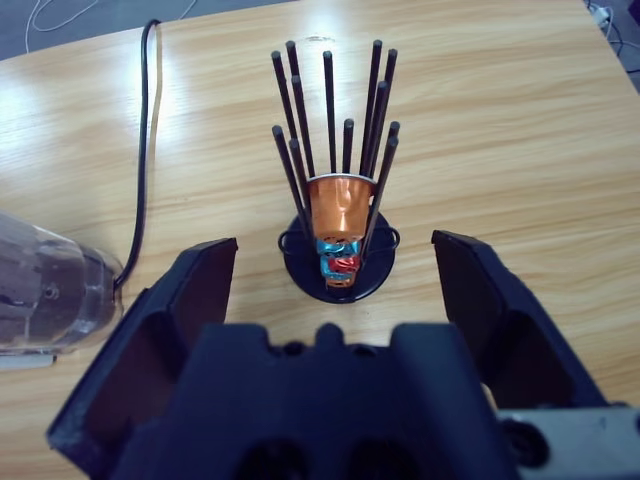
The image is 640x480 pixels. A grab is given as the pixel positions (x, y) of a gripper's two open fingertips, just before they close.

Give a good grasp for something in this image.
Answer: [[267, 197], [413, 174]]

